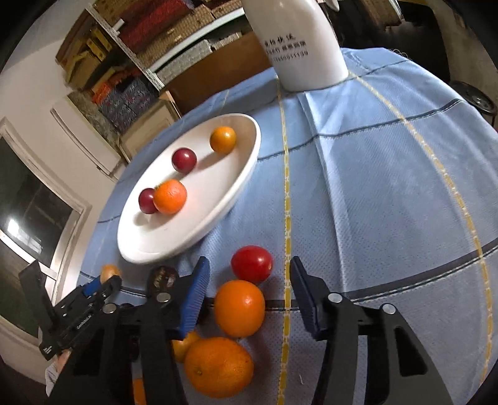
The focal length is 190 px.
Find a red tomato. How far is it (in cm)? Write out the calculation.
Pixel: (251, 262)
Edge pixels: (232, 257), (271, 269)
Size in pixels = sqrt((271 - 232)^2 + (269 - 257)^2) = 41 px
True size: about 3.0 cm
Depth = focal length * true size / size in pixels = 190 * 3.0 / 41 = 13.9 cm
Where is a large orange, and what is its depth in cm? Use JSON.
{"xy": [170, 196], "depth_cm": 21.5}
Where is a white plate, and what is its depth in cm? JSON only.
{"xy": [215, 183], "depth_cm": 23.3}
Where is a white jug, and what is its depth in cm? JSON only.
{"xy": [294, 50], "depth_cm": 21.6}
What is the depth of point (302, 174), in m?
0.182
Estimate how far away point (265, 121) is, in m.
0.279
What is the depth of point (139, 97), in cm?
105.1
